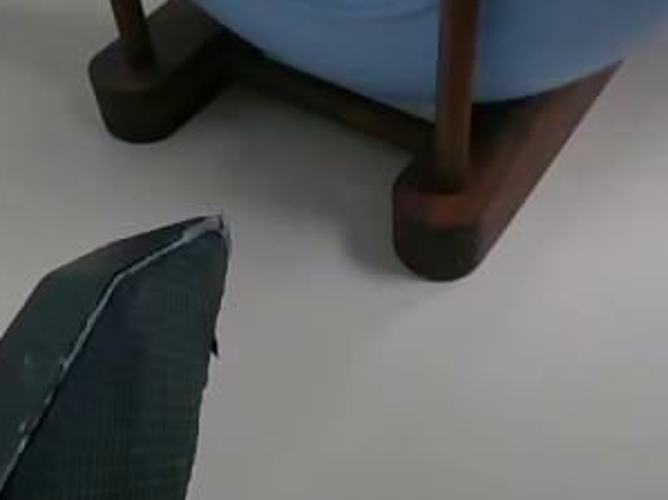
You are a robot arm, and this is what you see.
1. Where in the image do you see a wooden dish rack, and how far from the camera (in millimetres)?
(468, 193), 202mm
